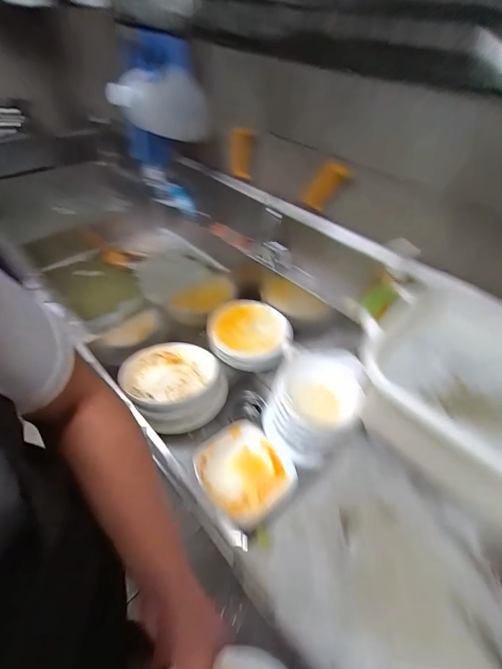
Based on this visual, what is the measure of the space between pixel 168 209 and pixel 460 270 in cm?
103.7

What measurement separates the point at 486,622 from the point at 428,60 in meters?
0.973

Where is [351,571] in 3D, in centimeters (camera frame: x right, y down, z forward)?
(14.9, 35.5, 47.0)

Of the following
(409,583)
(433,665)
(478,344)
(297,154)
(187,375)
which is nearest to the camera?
(433,665)

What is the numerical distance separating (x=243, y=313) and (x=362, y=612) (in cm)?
74.7

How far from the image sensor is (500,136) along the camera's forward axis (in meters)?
0.509

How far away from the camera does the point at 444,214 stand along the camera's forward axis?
703mm

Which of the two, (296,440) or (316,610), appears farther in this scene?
(296,440)

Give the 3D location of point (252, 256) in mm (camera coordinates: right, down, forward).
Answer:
(3, -246, 994)

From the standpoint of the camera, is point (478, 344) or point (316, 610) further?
point (478, 344)

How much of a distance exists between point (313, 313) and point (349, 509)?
540mm

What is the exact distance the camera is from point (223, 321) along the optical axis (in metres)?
0.991

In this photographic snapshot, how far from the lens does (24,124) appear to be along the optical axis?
4.585 feet

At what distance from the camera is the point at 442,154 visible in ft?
1.928

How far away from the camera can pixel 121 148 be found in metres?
1.374

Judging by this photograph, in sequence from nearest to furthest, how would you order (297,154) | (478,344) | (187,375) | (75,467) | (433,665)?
(75,467)
(433,665)
(478,344)
(187,375)
(297,154)

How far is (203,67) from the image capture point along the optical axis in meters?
0.776

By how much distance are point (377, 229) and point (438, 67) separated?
0.331m

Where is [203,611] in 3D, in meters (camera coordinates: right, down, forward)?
(-0.054, 0.317, 0.361)

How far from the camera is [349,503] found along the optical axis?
532mm

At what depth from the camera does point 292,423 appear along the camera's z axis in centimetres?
65.8

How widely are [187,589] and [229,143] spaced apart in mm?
1114
